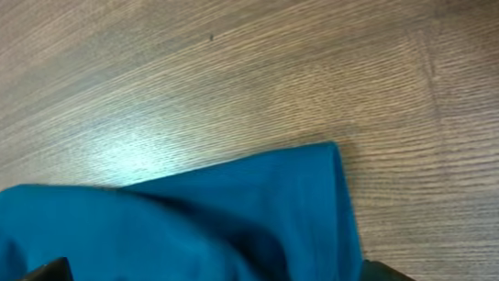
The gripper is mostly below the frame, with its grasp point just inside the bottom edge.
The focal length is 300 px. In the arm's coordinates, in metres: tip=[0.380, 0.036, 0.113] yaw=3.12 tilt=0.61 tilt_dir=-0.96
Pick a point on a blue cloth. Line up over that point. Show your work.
Blue cloth: pixel (207, 247)
Spot straight below the gripper: (289, 223)
Error right in the picture: about -0.062 m
Error up in the picture: about -0.021 m
Picture right, in the arm's axes = (cos(yaw), sin(yaw)) = (cos(3.12), sin(3.12)) = (-1.000, 0.022)
Picture up, in the arm's axes = (-sin(yaw), cos(yaw)) = (-0.022, -1.000)
Move = error right * picture right + error up * picture up = -0.062 * (-1.000, 0.022) + (-0.021) * (-0.022, -1.000) = (0.062, 0.020) m
Target = tip + move = (0.380, 0.036) + (0.062, 0.020) = (0.442, 0.056) m
Length of the move = sqrt(0.062^2 + 0.020^2) = 0.065 m
Lined up to begin with (within 0.02 m)? 0.065 >= 0.02, so no
